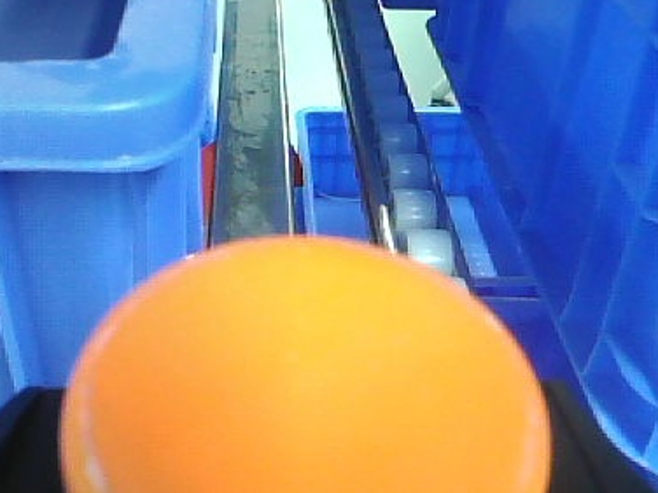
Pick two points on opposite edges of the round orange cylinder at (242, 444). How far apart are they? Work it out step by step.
Actual span ~ 4.2 cm
Edges: (62, 444), (550, 444)
Span in the image = 550 - 62 = 488 px
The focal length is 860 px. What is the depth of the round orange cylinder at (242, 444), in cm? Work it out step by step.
Distance = focal length * actual span / span in the image = 860 * 4.2 / 488 = 7.4 cm
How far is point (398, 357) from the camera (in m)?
0.079
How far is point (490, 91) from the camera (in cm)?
46.5
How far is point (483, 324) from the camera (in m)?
0.084
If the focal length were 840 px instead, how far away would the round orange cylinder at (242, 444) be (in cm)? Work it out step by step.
Distance = focal length * actual span / span in the image = 840 * 4.2 / 488 = 7.2 cm
